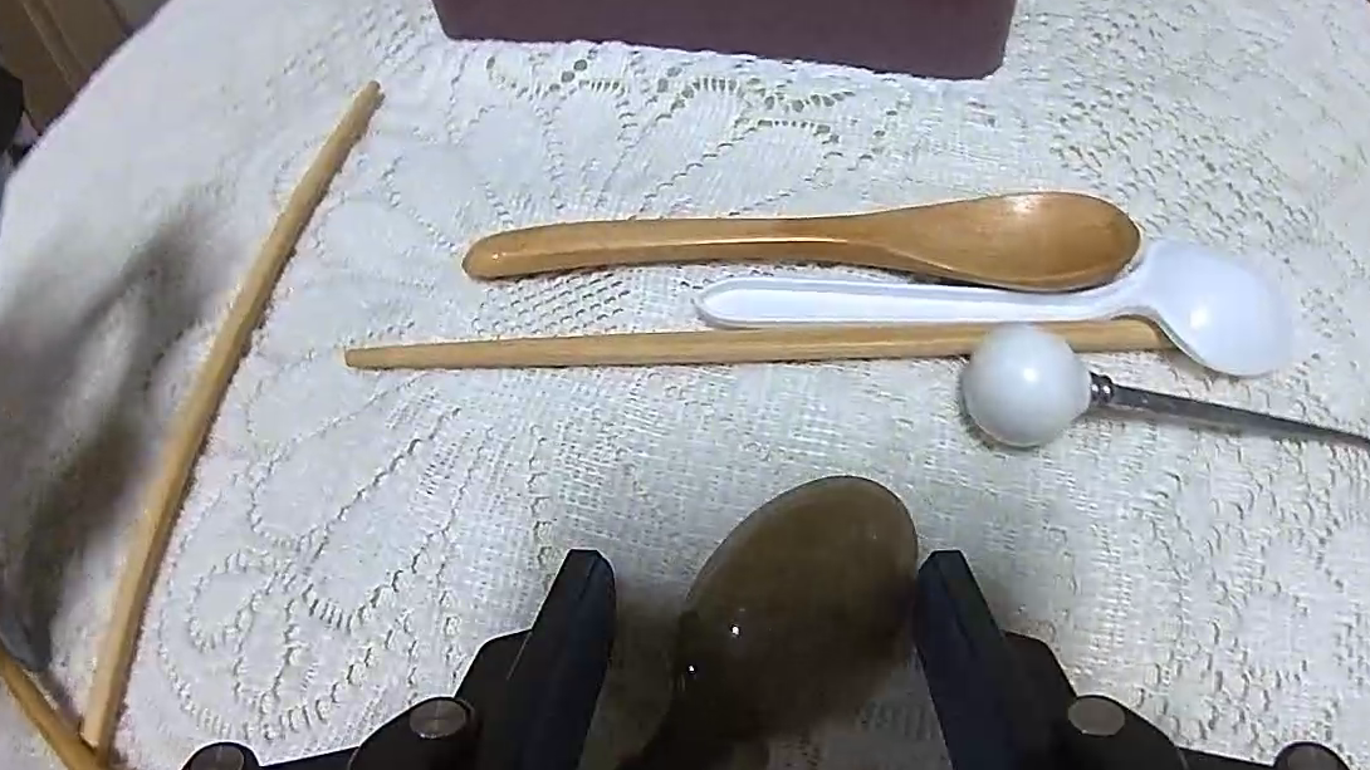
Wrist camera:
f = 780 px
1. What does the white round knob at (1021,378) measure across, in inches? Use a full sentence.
The estimated width of the white round knob at (1021,378) is 0.9 inches.
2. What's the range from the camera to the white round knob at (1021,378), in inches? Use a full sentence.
In camera coordinates, the white round knob at (1021,378) has a depth of 5.1 inches.
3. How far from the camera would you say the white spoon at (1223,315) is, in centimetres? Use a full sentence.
The distance between the lens and the white spoon at (1223,315) is 14.0 centimetres.
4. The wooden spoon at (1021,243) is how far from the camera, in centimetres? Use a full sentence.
From the lens, the wooden spoon at (1021,243) is about 15.2 centimetres away.
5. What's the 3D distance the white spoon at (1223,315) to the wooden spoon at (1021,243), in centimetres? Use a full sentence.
The distance from the white spoon at (1223,315) to the wooden spoon at (1021,243) is 4.7 centimetres.
